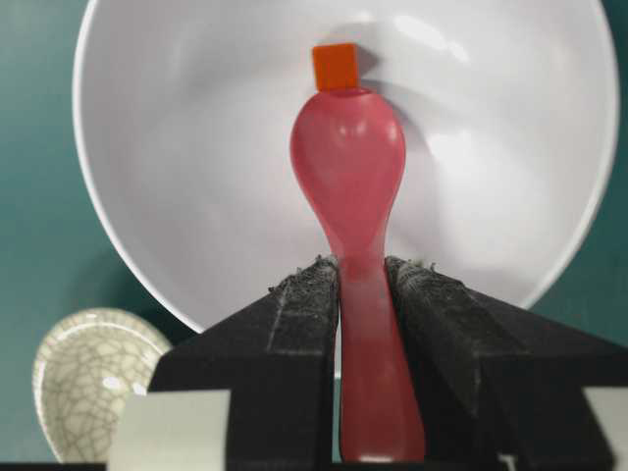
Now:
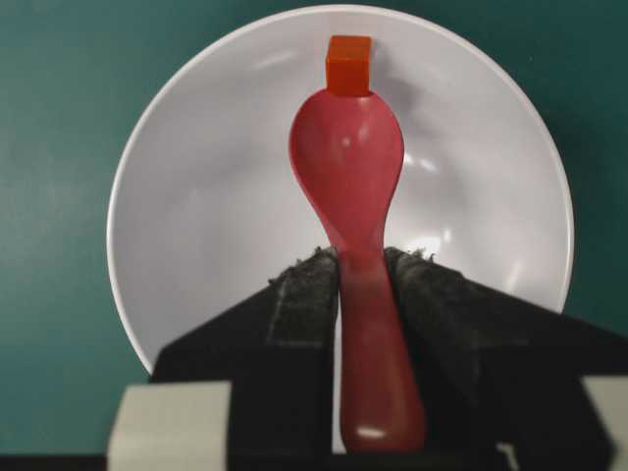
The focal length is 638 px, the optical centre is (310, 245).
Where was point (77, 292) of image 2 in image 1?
[44, 134]
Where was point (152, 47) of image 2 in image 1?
out of view
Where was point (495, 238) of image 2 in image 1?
[518, 144]
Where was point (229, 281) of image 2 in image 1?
[214, 148]
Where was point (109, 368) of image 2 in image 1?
[78, 221]
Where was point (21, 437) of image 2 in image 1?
out of view
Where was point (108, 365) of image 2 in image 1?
[77, 217]
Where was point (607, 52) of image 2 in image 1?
out of view
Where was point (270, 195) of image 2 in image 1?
[270, 53]
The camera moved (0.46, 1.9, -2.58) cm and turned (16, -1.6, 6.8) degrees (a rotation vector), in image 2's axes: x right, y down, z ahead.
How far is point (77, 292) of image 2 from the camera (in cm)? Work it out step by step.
Same point in image 1: (44, 134)
Lens distortion: small
Corrected for the turn = (44, 134) rotated by (-16, 1.6, -6.8) degrees = (65, 344)
Shift in y = 344 - 292 = 52 px
Pixels from centre = 344 - 245 = 99 px
Depth = (focal length × move down - pixels from centre × move ahead) / shift = (638 × 1.9 - 99 × (-2.58)) / 52 = (1212.2 - (-255.42)) / 52 = 1467.62 / 52 = 28.2 cm
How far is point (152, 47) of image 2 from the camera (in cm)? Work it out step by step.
Same point in image 1: out of view, so can't triangulate
Estimated depth ≈ 28.5 cm
